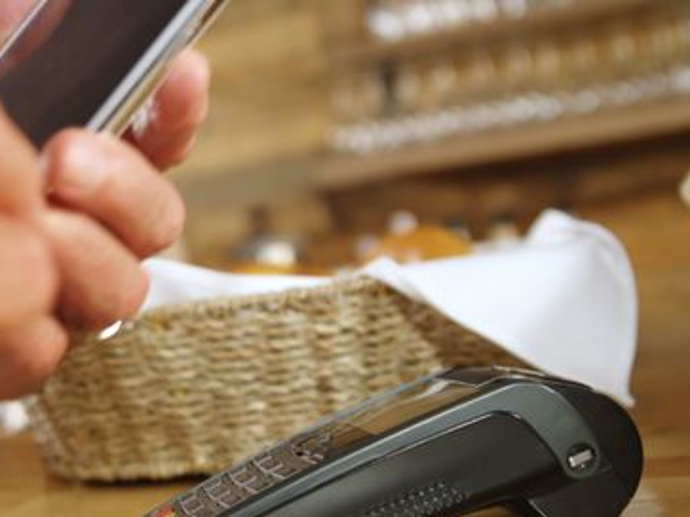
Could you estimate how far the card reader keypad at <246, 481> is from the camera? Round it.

Roughly 66 centimetres from the viewpoint.

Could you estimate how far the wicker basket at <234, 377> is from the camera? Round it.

Roughly 85 centimetres from the viewpoint.

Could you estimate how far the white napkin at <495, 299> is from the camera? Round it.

Roughly 86 centimetres from the viewpoint.

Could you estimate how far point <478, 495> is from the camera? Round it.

Roughly 64 centimetres from the viewpoint.

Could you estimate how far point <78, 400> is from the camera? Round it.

Roughly 89 centimetres from the viewpoint.

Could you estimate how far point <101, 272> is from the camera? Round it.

Roughly 55 centimetres from the viewpoint.

